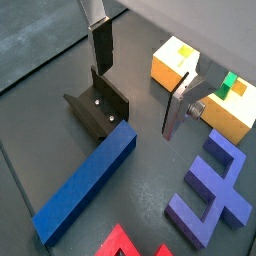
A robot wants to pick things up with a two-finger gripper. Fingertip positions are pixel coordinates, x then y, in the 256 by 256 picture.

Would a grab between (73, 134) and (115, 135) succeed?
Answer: No

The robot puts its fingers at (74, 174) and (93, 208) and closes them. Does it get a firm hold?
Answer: Yes

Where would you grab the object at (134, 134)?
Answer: [[74, 166], [118, 186]]

